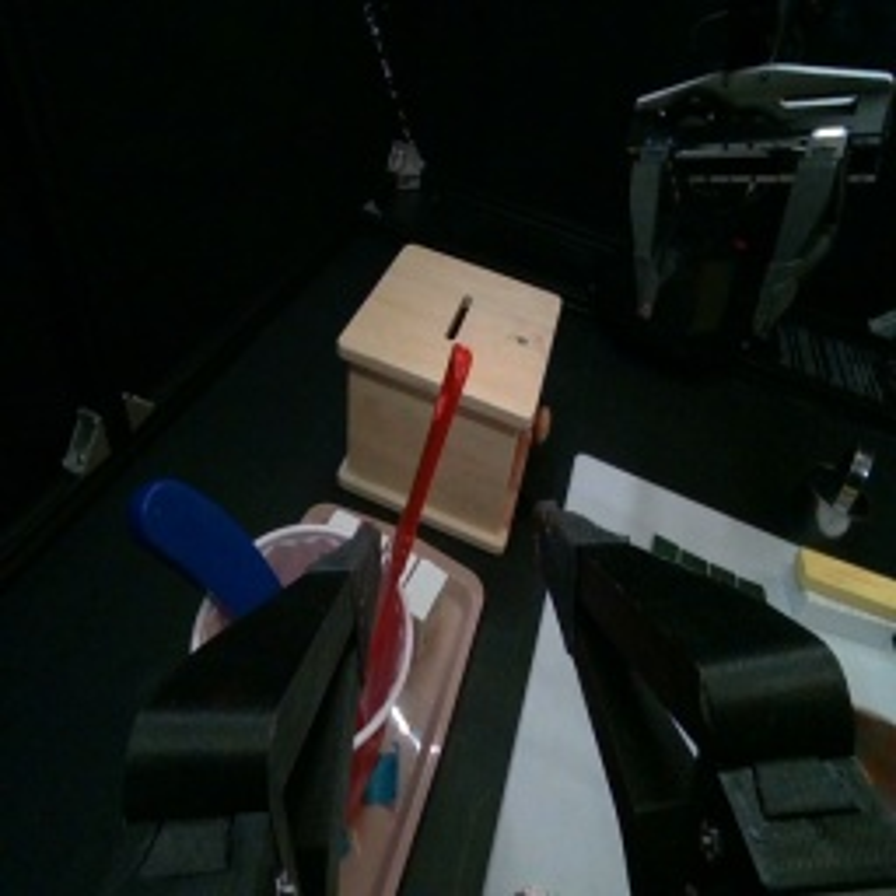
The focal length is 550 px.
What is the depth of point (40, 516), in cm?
38.2
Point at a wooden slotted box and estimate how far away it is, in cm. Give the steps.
Pixel: (397, 351)
Edge pixels: (347, 373), (534, 417)
Size in the image = sqrt((534 - 347)^2 + (417 - 373)^2) = 192 px
Physical size: about 14.5 cm
Depth = focal length * physical size / size in the image = 550 * 14.5 / 192 = 41.5 cm
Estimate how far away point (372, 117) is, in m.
0.741
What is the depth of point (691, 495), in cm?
50.2
